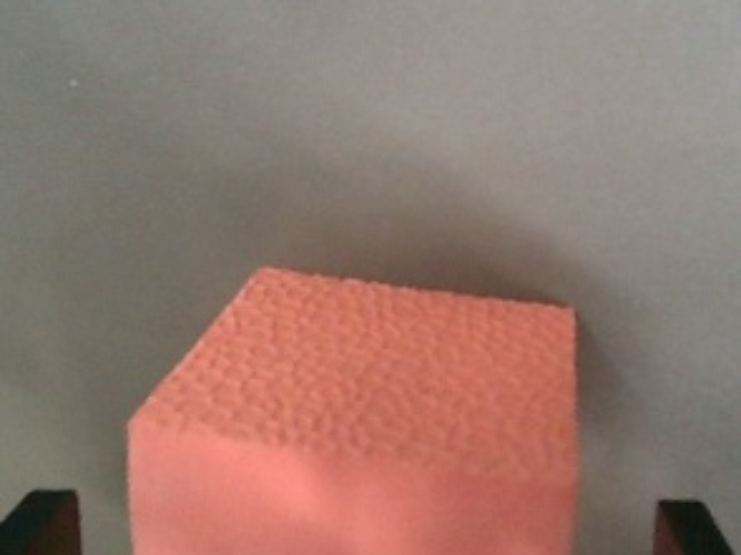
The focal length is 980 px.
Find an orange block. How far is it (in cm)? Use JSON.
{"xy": [357, 453], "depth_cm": 12.7}
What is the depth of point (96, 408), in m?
0.196
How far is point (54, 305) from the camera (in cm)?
19.1
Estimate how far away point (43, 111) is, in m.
0.181
